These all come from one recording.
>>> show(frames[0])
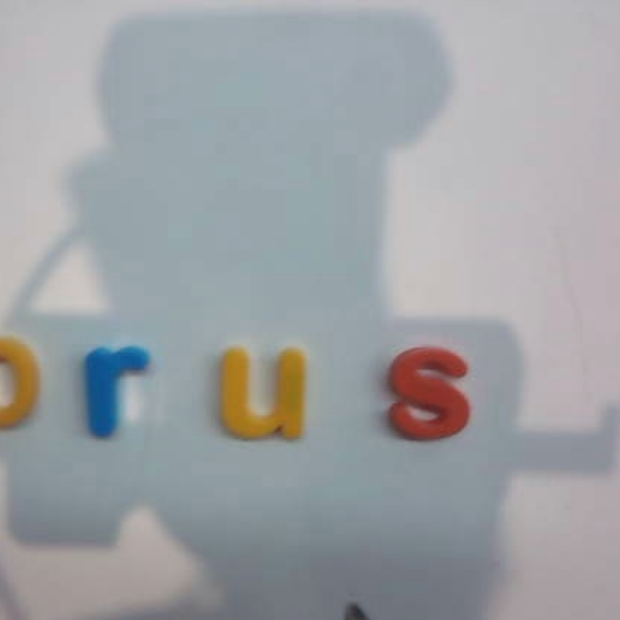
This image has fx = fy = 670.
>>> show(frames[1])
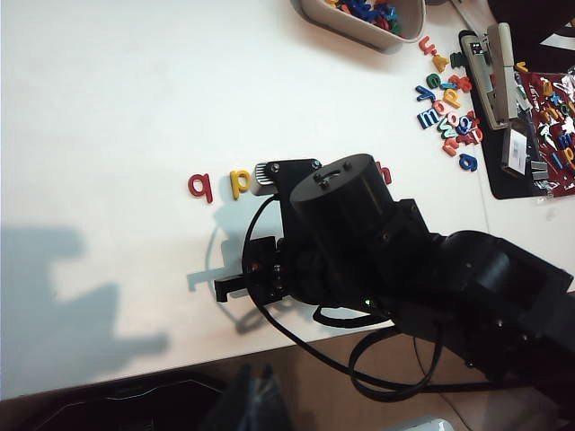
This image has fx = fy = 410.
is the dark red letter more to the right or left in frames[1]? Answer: left
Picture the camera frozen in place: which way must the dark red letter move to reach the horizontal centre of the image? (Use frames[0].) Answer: left
